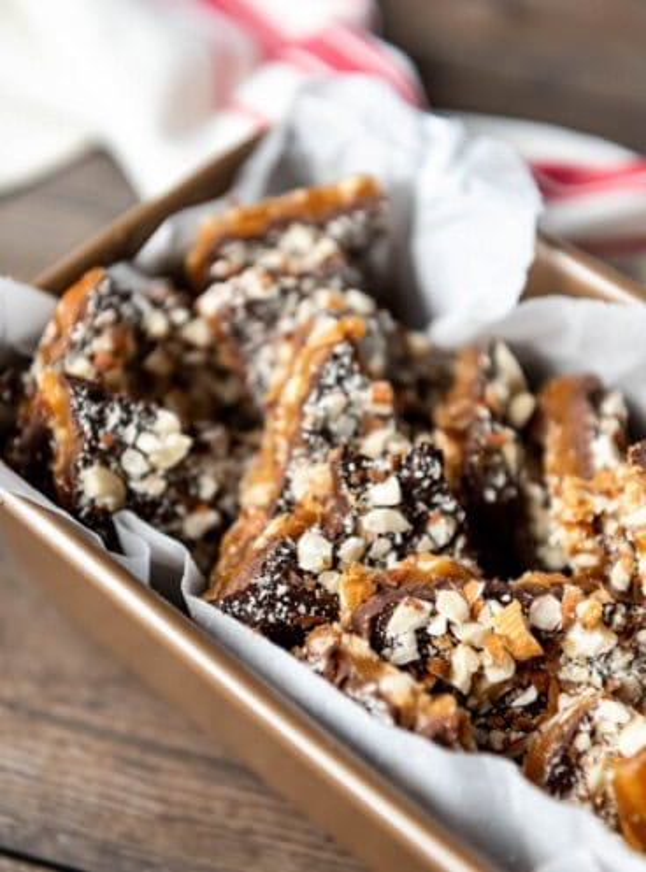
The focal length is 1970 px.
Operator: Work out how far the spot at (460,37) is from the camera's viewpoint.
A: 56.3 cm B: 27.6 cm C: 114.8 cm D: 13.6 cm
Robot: A
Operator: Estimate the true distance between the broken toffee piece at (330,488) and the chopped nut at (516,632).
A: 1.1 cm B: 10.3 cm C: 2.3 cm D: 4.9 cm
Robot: D
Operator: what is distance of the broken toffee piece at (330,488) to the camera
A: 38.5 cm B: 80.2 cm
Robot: A
